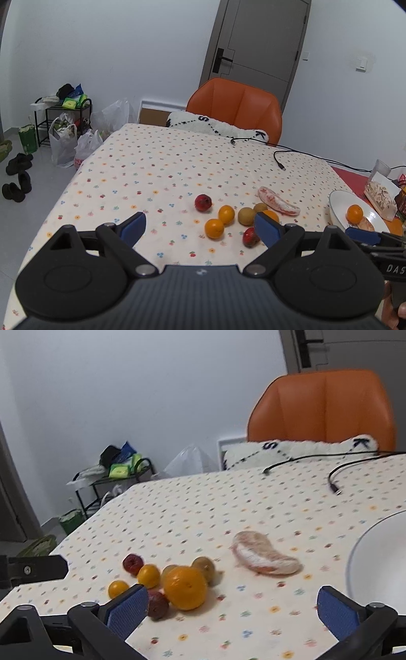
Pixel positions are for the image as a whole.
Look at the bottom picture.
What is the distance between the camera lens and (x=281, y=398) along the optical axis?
0.90 metres

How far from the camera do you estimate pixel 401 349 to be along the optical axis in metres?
1.23

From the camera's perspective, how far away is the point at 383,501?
0.33 metres

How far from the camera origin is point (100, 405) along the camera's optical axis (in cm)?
200.3

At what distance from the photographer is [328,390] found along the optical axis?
32.26 inches

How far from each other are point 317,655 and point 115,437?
2.11 m

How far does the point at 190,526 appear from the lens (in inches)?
16.02

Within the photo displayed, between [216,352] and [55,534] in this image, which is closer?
[216,352]

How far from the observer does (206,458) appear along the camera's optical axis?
1.76 m

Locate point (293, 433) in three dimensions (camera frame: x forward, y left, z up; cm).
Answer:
(89.9, -28.7, 19.9)

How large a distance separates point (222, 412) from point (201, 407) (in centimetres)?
13.9

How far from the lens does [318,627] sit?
19.7cm

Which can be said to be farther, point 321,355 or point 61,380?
point 61,380

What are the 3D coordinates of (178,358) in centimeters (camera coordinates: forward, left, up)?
(169.9, 16.8, 84.9)

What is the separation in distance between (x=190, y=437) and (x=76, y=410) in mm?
969

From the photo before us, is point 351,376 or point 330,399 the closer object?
point 351,376

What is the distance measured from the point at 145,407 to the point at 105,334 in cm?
63.1

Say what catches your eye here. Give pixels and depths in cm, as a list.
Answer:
- white plate [393,557]: 21.4 cm
